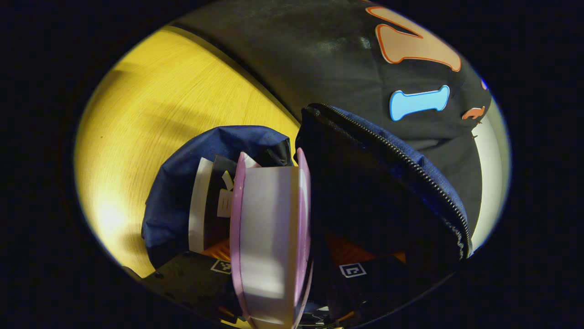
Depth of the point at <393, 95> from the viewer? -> approximately 30.0 cm
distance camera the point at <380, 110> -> approximately 37.1 cm
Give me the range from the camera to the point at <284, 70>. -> approximately 25.1 cm
